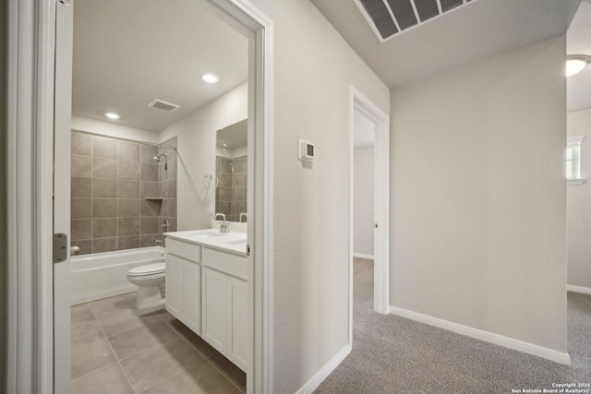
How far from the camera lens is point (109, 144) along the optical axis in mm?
3590

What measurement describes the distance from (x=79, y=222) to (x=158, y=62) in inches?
107

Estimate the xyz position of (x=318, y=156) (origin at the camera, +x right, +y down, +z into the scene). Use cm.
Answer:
(15, -27, 152)

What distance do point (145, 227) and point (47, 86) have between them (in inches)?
152

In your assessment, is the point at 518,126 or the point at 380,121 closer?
the point at 518,126

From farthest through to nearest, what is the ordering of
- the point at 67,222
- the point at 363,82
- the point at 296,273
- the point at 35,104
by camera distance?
the point at 363,82 > the point at 296,273 > the point at 67,222 > the point at 35,104

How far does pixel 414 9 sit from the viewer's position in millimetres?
1436

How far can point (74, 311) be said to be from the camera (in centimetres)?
258

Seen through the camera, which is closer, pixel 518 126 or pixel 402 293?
pixel 518 126

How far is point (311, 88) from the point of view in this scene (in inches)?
57.4

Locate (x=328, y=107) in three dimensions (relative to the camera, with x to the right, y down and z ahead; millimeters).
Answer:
(230, -629, 1607)

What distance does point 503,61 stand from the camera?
1.92m

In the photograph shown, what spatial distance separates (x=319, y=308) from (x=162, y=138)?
12.9 ft

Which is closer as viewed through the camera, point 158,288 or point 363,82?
point 363,82

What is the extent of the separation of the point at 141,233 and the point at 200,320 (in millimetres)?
2719

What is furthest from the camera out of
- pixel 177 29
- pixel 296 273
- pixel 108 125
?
pixel 108 125

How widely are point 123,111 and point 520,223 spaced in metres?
4.67

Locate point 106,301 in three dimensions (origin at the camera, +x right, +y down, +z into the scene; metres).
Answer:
(-2.37, 1.31, 2.88)

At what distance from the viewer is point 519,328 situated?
6.05ft

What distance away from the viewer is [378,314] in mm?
2436

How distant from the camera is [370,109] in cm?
216

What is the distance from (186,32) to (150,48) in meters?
0.42

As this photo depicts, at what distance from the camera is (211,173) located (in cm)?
284
